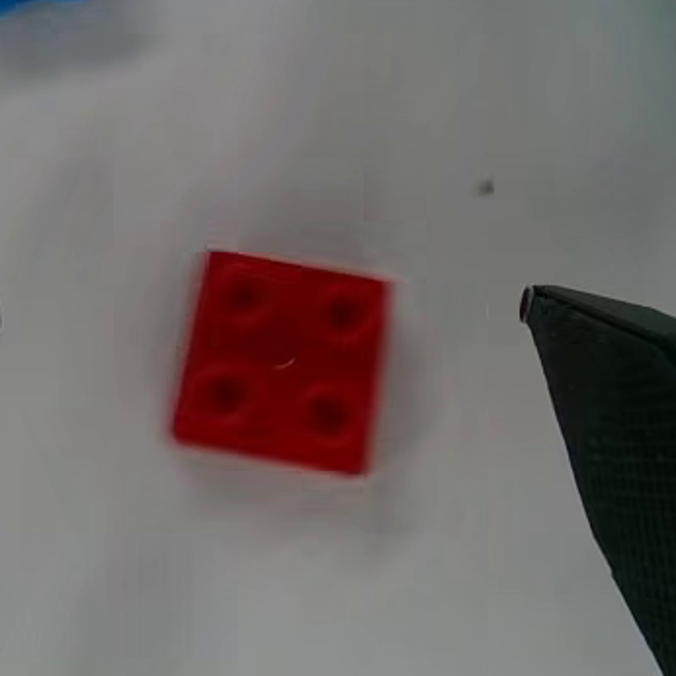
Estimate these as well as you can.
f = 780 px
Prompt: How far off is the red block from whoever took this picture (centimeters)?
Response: 12.0 cm

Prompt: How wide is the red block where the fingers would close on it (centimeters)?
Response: 2.9 cm

